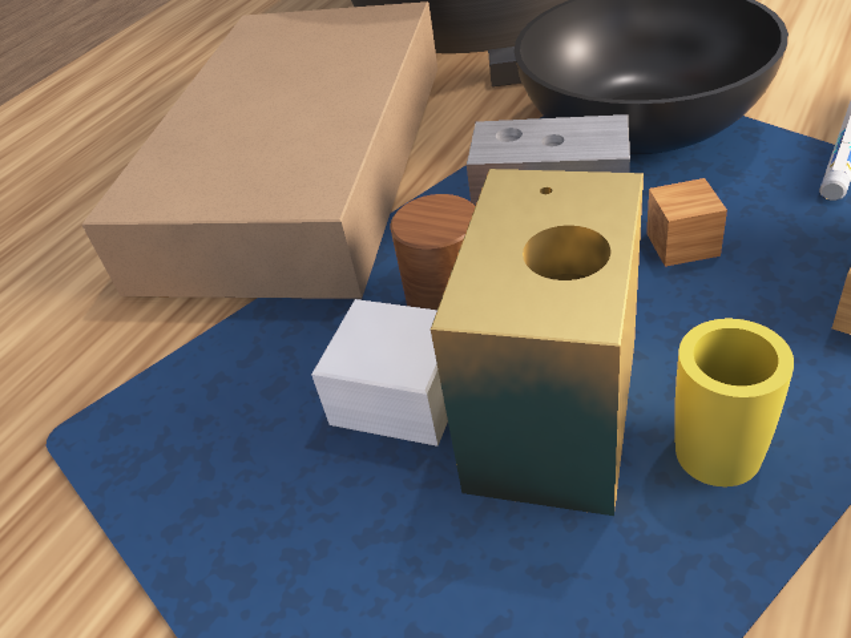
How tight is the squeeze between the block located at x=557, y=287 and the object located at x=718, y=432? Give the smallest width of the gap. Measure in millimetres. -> 15
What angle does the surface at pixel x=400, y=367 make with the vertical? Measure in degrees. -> 90
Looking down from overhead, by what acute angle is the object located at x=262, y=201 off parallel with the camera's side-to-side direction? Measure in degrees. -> 80
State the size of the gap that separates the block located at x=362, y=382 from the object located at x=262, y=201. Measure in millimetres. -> 33
